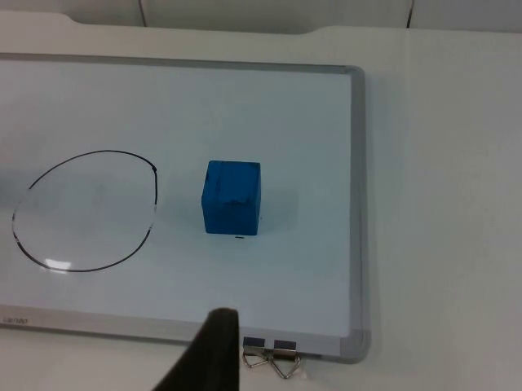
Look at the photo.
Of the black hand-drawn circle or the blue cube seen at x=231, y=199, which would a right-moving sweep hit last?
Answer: the blue cube
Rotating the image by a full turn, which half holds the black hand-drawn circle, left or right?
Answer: left
